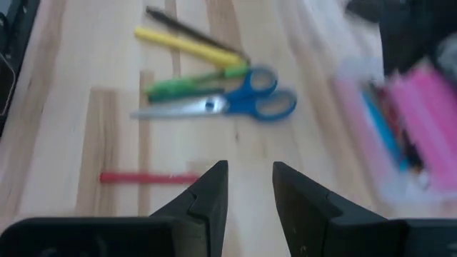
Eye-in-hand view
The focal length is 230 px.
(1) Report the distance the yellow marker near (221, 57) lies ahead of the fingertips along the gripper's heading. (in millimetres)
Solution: Projected onto the approach axis, the distance from the fingertips to the yellow marker near (221, 57) comes to 203mm.
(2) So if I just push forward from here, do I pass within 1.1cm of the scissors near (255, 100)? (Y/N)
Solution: N.
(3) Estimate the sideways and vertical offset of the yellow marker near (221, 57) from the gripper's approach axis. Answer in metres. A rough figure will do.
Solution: The alignment correction needed for the yellow marker near (221, 57) in the gripper's frame is 0.02m left and 0.04m up.
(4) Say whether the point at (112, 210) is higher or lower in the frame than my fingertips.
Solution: In the frame, the point at (112, 210) appears lower than the fingertips.
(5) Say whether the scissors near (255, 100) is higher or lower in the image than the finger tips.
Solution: In the image, the scissors near (255, 100) appears higher than the finger tips.
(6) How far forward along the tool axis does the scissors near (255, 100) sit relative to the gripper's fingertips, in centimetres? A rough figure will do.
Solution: To be level with the scissors near (255, 100), the gripper must still advance 17cm.
